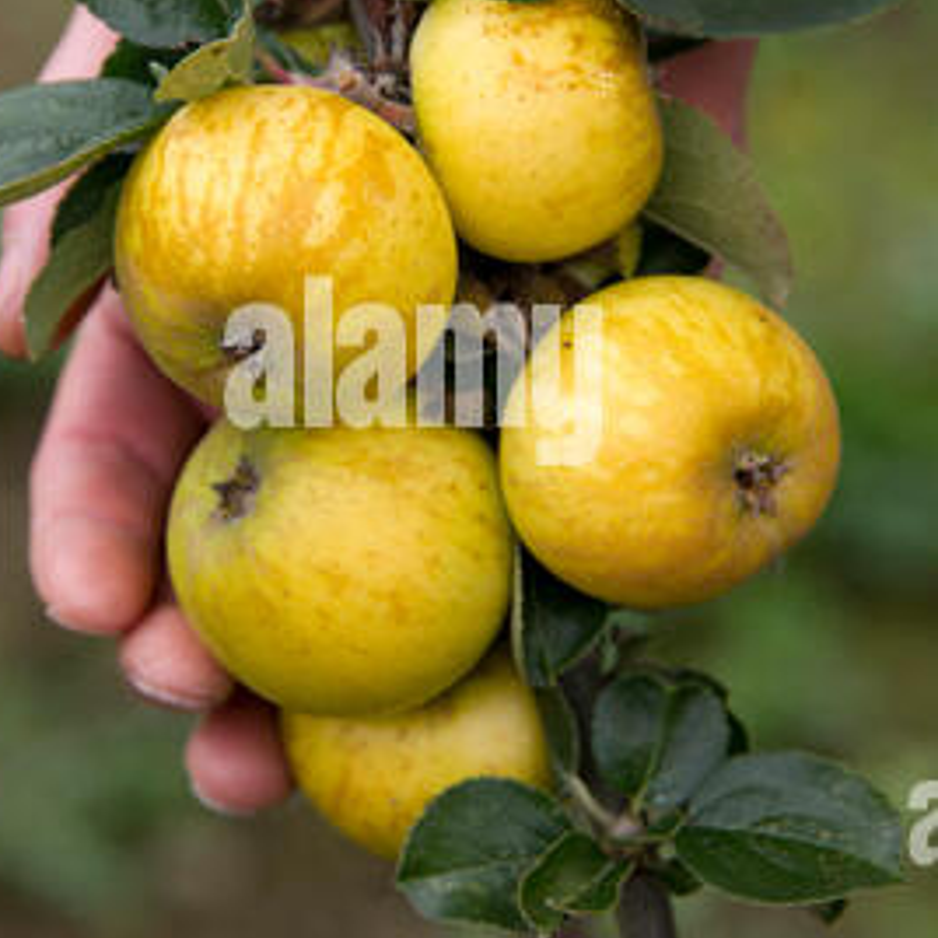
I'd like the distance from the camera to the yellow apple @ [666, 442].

51.8 centimeters

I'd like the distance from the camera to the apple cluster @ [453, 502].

54.1 centimeters

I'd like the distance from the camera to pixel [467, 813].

53.4 centimeters

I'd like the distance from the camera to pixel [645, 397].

51.9 centimeters

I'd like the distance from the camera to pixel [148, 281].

51.8 centimeters

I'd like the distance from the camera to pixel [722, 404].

52.2 centimeters

